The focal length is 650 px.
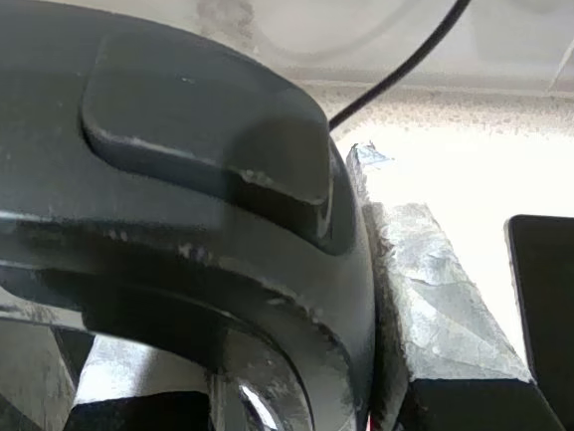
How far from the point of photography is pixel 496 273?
41.7cm

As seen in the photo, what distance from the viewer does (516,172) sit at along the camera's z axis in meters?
0.460

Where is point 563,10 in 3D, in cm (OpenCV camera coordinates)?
(15.8, -11.8, 38.5)

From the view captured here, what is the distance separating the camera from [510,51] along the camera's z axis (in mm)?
411

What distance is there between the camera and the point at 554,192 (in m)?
0.452

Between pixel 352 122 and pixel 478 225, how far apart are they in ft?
0.354

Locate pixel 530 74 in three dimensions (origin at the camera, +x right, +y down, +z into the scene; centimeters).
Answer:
(15.5, -9.1, 42.8)

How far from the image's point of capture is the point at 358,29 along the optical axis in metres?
0.395

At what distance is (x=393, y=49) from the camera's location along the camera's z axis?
0.407 meters

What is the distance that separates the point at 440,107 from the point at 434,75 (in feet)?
0.102

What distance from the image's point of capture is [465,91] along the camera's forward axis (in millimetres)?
443

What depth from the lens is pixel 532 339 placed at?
1.287ft

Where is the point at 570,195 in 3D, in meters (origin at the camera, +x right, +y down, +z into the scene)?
(0.189, -0.013, 0.452)

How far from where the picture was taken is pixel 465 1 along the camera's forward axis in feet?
1.186
